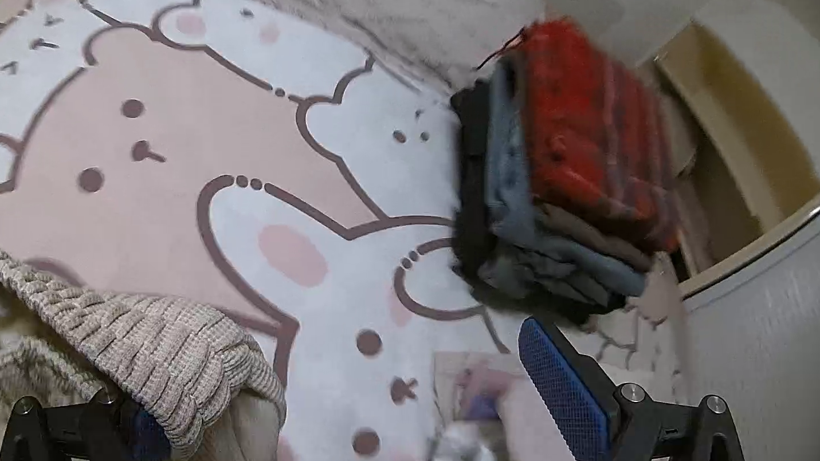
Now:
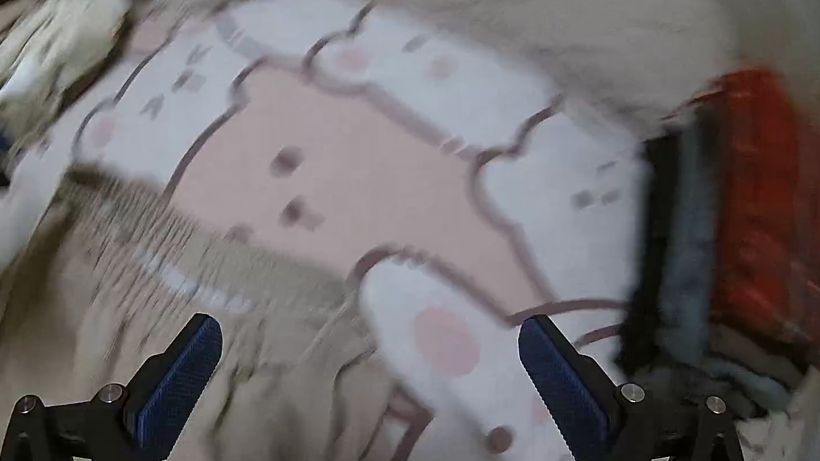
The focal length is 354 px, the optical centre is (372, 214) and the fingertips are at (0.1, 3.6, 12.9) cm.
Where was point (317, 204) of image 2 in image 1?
[159, 147]
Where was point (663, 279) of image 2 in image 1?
[486, 181]
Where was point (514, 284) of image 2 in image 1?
[348, 204]
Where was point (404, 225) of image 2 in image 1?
[241, 159]
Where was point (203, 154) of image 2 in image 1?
[56, 106]
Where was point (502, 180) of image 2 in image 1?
[326, 121]
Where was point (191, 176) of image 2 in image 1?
[46, 125]
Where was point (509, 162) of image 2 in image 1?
[333, 106]
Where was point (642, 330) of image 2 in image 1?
[473, 228]
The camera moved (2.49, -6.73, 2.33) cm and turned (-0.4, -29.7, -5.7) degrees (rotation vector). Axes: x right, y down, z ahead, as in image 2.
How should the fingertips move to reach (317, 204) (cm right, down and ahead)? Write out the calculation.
Same point in image 1: (159, 147)
Lens distortion: too large to triangulate
Depth by eye ≈ 30.0 cm
Right of the camera = (x - centre x) × depth / focal length = (317 - 372) × 30.0 / 354 = -4.7 cm
Down from the camera = (y - centre y) × depth / focal length = (204 - 214) × 30.0 / 354 = -0.8 cm
From the fingertips = (right, down, depth) - fingertips = (-4.7, -0.8, 30.0) - (0.1, 3.6, 12.9) = (-4.8, -4.4, 17.1) cm
If I closed now, would that point be between the fingertips? no
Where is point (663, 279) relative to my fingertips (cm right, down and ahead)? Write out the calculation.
Same point in image 1: (486, 181)
Lens distortion: too large to triangulate
Depth by eye ≈ 22.5 cm
Right of the camera ≈ 25.1 cm
Down from the camera ≈ 5.6 cm
From the fingertips = (right, down, depth) - fingertips = (25.1, 5.6, 22.5) - (0.1, 3.6, 12.9) = (25.0, 2.0, 9.6) cm
If I closed now, would that point be between the fingertips? no
